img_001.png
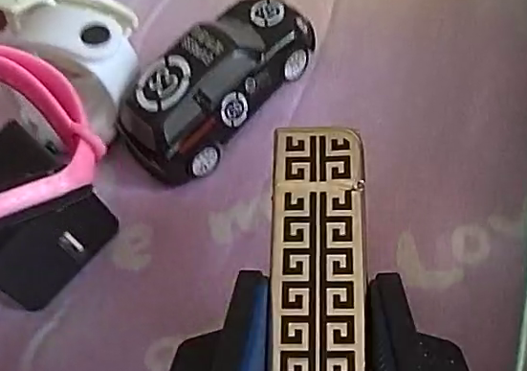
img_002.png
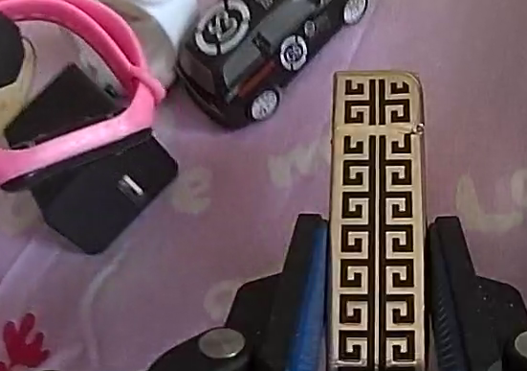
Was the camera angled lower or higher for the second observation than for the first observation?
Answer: lower
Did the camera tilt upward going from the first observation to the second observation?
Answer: no
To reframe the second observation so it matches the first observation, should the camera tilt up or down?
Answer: up
